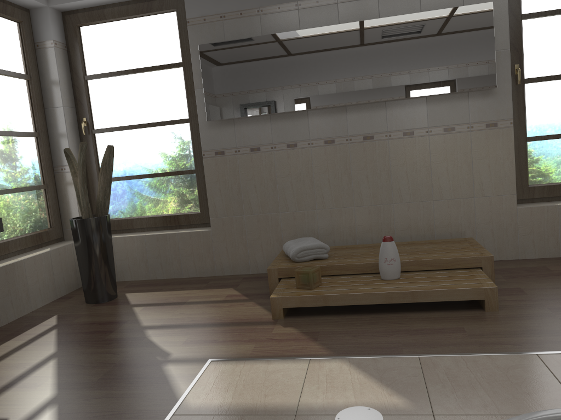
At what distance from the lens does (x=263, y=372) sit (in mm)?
2218

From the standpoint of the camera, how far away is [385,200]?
151 inches

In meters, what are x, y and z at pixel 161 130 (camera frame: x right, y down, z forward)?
(-1.05, -0.70, 4.27)

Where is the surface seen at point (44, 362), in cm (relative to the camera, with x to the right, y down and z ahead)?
(-126, 82, 259)

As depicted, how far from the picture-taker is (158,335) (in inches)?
112

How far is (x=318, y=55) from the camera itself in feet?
12.1

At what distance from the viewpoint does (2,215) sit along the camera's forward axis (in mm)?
3662

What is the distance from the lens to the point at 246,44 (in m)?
3.78

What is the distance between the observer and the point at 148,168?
4338 mm

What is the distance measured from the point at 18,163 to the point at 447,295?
335cm

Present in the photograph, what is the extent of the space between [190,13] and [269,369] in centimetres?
294

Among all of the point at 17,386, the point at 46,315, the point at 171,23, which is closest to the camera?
the point at 17,386

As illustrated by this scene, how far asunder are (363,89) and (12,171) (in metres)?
2.80

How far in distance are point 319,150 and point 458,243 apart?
4.15 ft

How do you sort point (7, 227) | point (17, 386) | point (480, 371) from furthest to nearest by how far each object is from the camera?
point (7, 227)
point (17, 386)
point (480, 371)

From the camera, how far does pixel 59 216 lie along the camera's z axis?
4.29m

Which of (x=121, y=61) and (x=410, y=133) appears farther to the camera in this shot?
(x=121, y=61)

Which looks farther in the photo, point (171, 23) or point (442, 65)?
point (171, 23)

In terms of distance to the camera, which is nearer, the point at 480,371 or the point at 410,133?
the point at 480,371

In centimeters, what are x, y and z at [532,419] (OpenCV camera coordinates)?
(84, 70, 162)

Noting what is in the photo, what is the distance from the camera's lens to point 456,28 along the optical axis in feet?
11.5

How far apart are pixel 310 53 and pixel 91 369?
104 inches

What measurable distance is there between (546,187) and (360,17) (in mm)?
1947
